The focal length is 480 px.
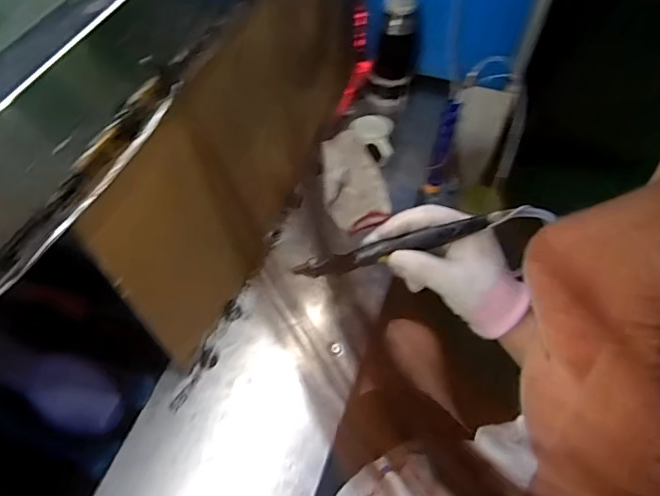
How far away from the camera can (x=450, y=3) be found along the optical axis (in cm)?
92.4

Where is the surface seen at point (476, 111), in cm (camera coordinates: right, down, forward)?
(29.6, -27.5, 96.9)

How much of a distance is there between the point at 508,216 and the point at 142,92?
1.036ft

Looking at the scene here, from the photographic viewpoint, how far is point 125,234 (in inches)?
27.41

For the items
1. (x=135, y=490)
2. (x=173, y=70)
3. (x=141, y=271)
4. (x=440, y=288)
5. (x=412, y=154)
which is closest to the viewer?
(x=440, y=288)

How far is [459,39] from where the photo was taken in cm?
95.3

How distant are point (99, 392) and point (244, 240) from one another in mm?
288

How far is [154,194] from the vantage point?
0.705 meters

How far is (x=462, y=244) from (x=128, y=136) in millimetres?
288

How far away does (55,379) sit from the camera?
0.608 meters

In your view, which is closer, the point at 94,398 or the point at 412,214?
the point at 412,214

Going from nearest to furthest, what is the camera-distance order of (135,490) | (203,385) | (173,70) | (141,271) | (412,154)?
(173,70) < (135,490) < (203,385) < (141,271) < (412,154)

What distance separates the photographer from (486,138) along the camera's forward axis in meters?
1.010

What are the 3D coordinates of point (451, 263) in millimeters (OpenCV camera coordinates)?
(91, 11, 362)

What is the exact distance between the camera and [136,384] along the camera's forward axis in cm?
65.9

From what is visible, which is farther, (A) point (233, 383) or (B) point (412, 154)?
(B) point (412, 154)

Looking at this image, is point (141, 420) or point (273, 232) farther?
point (273, 232)

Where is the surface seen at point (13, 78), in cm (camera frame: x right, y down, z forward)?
(-20.7, -11.1, 31.5)

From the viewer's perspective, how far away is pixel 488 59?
0.983 metres

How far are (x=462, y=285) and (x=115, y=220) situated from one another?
0.528 meters

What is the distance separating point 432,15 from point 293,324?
66.4cm

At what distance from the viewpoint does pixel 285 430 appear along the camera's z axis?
0.585 meters

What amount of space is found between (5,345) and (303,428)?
0.395 metres
